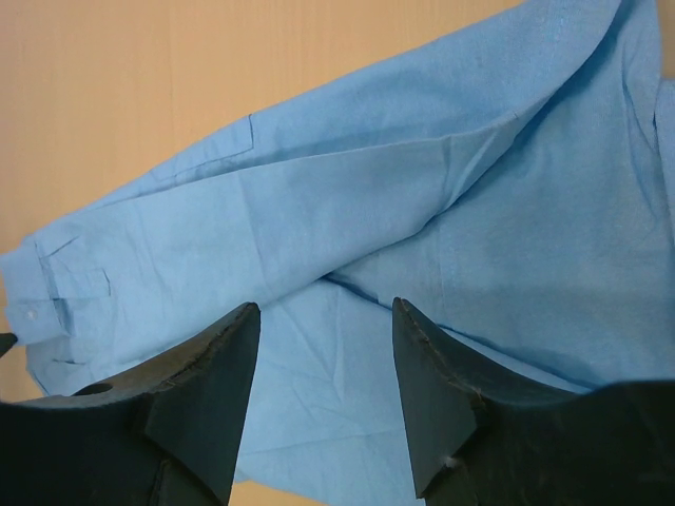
Q: Less than 27 in between the lens and point [189, 202]? Answer yes or no.
A: yes
Q: Tell me the distance from the camera to point [39, 178].
A: 19.4 in
Q: Please tell me the depth of point [366, 368] as seen from the camera.
A: 9.2 in
Q: Does point [438, 352] appear deeper in the image than point [325, 432]? Answer yes or no.
A: no
